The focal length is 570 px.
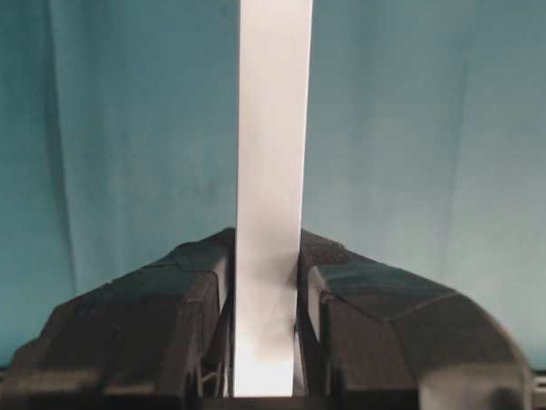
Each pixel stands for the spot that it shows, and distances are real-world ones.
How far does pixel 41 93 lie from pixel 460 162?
0.296 metres

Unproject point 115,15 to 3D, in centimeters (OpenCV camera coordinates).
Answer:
(-10.3, -12.4, 36.8)

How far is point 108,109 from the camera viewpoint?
0.387m

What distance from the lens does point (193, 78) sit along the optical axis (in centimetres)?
38.1

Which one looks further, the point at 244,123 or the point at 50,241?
the point at 50,241

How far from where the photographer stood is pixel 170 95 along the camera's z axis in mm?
384

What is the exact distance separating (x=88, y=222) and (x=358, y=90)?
0.704 ft

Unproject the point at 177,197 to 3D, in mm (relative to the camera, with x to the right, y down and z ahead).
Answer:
(-68, -5, 407)

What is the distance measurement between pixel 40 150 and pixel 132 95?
78 millimetres

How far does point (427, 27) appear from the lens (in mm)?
378

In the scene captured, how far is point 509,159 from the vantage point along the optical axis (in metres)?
0.406

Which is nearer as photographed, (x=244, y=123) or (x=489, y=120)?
(x=244, y=123)

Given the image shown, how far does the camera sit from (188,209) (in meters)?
0.409

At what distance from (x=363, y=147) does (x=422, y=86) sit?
0.057 m

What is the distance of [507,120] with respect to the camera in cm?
39.7

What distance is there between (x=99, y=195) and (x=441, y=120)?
0.811 feet

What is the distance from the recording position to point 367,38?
38.0cm

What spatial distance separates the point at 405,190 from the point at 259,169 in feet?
1.000

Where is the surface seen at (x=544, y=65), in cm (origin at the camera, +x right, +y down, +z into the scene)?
(18.5, -9.5, 38.6)

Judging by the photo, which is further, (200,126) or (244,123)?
(200,126)

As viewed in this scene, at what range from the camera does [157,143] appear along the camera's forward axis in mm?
394
